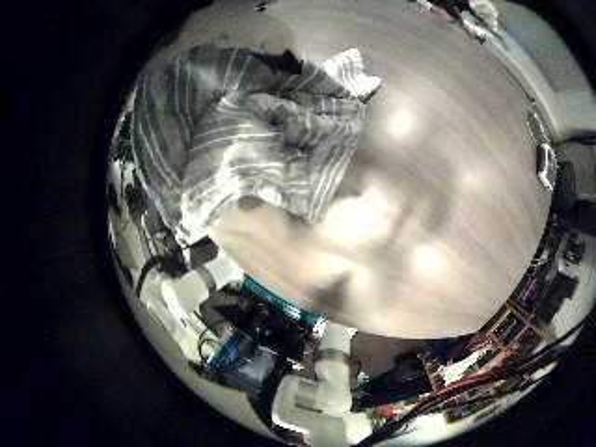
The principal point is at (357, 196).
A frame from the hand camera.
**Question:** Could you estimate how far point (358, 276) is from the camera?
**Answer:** 284 millimetres.

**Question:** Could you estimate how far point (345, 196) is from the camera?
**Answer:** 272 millimetres.

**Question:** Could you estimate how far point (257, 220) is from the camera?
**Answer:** 278 millimetres.

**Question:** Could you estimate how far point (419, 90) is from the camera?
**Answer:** 257 millimetres.

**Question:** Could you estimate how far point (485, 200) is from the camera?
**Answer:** 271 millimetres.

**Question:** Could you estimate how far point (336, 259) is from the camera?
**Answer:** 282 millimetres.

